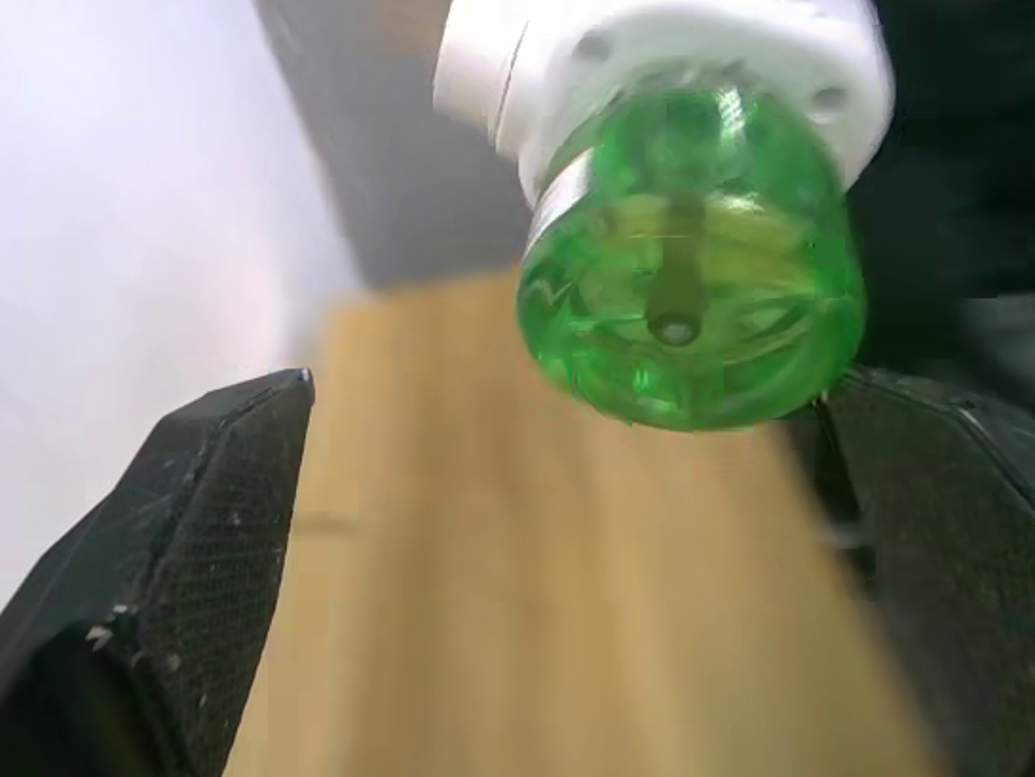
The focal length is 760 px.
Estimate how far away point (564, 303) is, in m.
0.10
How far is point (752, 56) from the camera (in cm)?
10.0
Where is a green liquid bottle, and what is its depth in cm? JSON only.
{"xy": [694, 295], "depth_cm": 9.0}
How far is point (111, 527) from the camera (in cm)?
6.4
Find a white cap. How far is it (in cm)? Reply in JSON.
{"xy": [487, 19], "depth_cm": 11.1}
